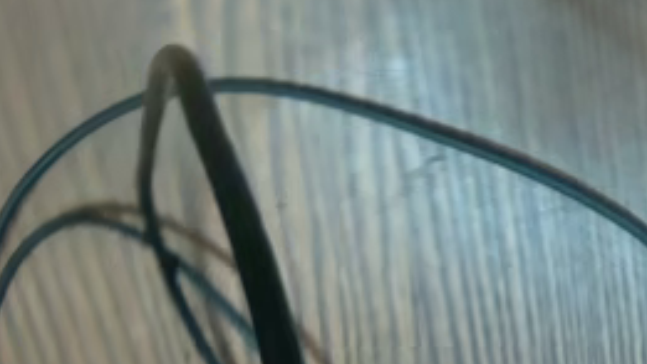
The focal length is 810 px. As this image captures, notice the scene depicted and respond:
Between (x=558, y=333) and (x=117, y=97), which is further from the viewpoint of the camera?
(x=117, y=97)

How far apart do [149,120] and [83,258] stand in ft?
0.197

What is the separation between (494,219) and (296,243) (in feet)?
0.212

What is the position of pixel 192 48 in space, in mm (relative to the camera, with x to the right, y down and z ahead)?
(-41, -42, 257)

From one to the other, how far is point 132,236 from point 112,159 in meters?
0.028

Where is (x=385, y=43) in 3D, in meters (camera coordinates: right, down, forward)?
(0.018, -0.040, 0.238)

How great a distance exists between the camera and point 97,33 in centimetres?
26.5

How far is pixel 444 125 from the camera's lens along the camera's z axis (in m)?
0.239

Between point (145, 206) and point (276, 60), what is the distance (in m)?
0.071

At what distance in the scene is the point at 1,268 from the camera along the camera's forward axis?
30.1cm

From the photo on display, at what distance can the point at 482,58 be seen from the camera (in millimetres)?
231

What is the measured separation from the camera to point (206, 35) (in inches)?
10.01

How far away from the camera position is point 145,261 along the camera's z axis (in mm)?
282

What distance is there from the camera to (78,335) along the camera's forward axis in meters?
0.298

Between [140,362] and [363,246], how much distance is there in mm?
99

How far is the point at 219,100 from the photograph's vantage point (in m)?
0.259

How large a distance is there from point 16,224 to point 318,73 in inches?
5.12

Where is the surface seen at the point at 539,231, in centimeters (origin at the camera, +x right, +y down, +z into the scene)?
(6.4, 1.5, 23.8)

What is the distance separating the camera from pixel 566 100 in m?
0.227

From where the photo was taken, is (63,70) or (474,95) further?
(63,70)
